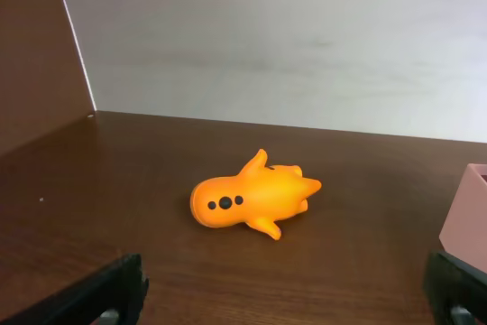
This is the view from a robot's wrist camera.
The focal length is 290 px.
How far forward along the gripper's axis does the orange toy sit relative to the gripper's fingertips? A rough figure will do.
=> 21 cm
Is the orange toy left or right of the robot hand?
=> left
